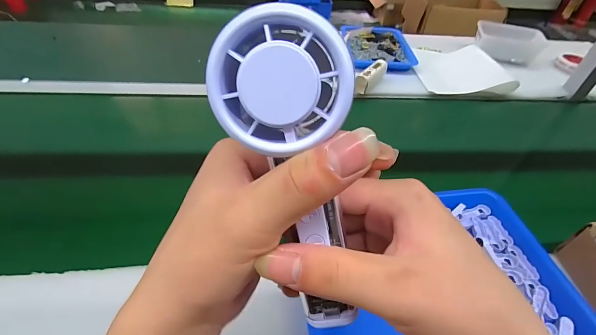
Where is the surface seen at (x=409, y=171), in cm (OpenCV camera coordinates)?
(42.8, 1.7, 123.7)

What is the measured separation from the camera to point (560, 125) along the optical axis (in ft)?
2.979

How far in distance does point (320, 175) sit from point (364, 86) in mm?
620

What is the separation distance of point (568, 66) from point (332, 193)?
1099 millimetres

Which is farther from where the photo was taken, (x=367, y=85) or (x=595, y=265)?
(x=367, y=85)

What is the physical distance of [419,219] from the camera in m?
0.160

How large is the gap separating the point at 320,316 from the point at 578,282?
0.443 meters

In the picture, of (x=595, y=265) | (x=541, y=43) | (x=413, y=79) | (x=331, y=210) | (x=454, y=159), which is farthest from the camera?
(x=454, y=159)

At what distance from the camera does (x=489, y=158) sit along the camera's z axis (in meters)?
1.031

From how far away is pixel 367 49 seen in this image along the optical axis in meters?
0.860

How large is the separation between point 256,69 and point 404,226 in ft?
0.342

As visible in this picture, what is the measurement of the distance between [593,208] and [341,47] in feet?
4.329

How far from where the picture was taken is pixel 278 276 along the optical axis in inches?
5.67

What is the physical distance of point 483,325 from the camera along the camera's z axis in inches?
5.53

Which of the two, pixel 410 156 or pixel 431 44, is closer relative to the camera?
pixel 431 44

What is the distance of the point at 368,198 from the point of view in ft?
0.574

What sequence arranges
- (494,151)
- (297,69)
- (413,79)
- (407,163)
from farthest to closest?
(407,163) → (494,151) → (413,79) → (297,69)

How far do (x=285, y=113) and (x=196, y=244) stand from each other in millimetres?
71

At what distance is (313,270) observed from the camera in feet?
0.462

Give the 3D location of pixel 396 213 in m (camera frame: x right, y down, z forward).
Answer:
(0.051, 0.024, 0.166)

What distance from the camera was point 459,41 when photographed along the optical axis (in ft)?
3.031

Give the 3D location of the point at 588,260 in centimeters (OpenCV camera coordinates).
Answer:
(36.8, 11.9, 40.7)

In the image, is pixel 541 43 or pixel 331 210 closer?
pixel 331 210
